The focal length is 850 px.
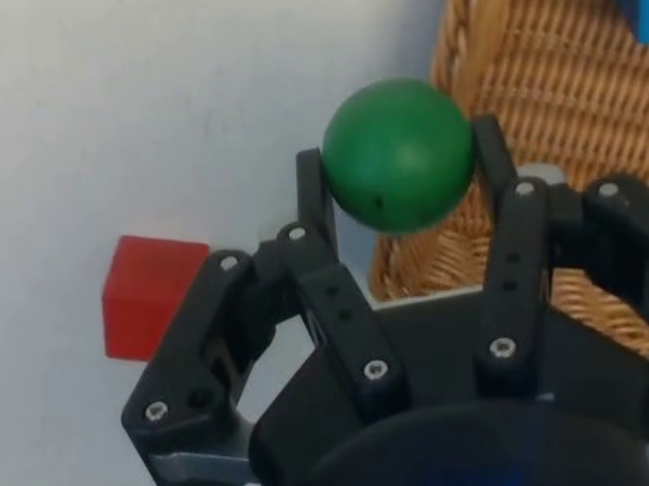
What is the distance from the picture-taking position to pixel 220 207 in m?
0.46

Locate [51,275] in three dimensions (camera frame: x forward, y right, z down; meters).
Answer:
(0.490, -0.157, 0.019)

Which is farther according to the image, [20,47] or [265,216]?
[265,216]

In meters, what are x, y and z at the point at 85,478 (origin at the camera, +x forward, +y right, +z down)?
(0.603, -0.171, 0.168)

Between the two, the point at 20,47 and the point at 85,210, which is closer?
the point at 20,47

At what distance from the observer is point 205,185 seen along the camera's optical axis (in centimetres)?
45.0

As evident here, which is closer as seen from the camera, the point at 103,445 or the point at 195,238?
the point at 195,238

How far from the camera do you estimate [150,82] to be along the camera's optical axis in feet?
1.36

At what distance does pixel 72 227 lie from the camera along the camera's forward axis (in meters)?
0.47

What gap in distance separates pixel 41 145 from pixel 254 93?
4.50 inches

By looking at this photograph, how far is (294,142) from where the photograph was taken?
1.422 feet

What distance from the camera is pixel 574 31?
0.38 metres

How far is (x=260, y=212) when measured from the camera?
1.506 feet

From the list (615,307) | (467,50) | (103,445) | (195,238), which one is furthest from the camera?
(103,445)

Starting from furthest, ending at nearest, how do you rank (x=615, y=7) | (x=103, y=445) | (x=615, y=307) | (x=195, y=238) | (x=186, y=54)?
(x=103, y=445) → (x=195, y=238) → (x=615, y=307) → (x=186, y=54) → (x=615, y=7)

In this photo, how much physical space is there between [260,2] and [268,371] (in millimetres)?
235

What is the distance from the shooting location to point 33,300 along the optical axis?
0.50 metres

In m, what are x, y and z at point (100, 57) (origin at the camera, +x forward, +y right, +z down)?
(0.408, -0.105, -0.087)

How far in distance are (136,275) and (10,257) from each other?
0.289ft

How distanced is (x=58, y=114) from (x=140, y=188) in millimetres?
55

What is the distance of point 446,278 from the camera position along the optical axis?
0.43m

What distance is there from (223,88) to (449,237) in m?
0.14

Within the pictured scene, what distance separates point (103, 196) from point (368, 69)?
0.16 metres
